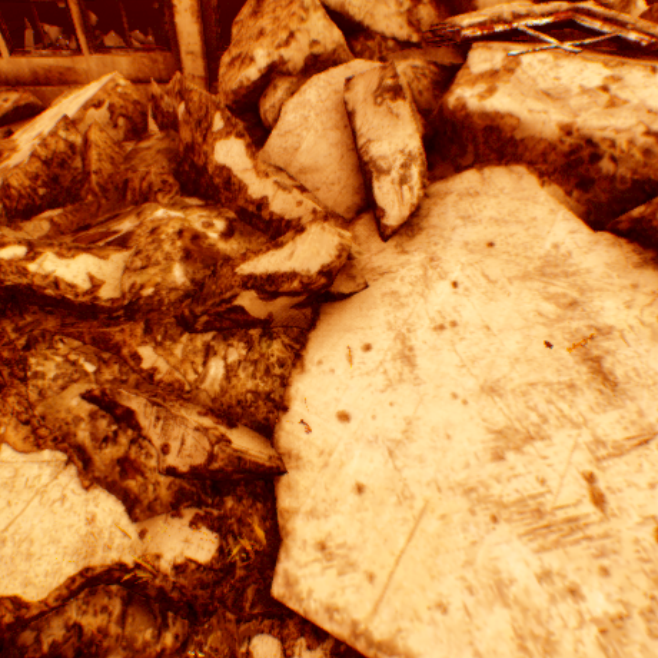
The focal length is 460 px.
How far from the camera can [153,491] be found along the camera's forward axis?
3.10m

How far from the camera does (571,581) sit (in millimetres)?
2603

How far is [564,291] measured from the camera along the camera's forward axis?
358 centimetres

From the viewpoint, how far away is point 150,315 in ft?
11.0

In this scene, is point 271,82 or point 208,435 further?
point 271,82

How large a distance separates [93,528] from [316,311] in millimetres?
2227

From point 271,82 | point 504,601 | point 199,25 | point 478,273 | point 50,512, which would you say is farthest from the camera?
point 199,25

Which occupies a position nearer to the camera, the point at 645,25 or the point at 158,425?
the point at 158,425

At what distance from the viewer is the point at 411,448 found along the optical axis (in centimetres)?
307

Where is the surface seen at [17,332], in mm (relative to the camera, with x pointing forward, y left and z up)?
(3095, 2277, -25)

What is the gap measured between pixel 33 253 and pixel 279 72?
12.4 ft

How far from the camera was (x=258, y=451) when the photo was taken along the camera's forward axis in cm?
302

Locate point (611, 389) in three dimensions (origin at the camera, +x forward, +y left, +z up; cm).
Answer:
(314, -176, -38)

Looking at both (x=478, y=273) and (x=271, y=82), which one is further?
(x=271, y=82)

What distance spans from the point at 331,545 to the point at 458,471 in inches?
35.6

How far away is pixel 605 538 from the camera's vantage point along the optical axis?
270cm

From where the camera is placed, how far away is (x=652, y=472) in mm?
2852

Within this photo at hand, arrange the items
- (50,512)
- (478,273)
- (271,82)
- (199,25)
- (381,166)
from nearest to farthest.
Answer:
(50,512) < (478,273) < (381,166) < (271,82) < (199,25)

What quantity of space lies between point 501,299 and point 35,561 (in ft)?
11.9

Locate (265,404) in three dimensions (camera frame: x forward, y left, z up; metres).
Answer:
(3.35, 0.49, -0.55)

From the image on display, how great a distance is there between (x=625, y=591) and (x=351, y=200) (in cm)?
345

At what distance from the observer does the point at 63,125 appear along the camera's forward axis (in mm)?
4199

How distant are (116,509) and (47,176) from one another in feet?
10.6
